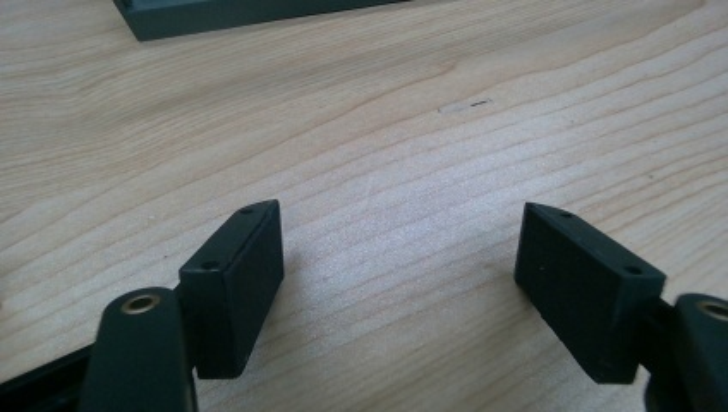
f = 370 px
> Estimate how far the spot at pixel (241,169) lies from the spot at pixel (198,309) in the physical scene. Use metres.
Roughly 0.070 meters
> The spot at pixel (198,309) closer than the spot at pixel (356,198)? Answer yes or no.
Yes
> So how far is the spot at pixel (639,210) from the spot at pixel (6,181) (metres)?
Roughly 0.206 meters
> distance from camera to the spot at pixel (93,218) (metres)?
Roughly 0.116 meters
